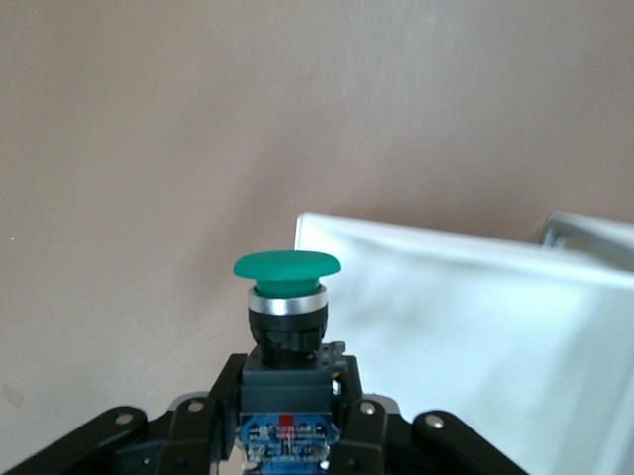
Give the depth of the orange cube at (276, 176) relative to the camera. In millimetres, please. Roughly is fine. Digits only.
not in frame

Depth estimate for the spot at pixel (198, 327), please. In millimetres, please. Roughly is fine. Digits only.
407

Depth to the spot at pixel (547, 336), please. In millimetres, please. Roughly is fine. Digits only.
300

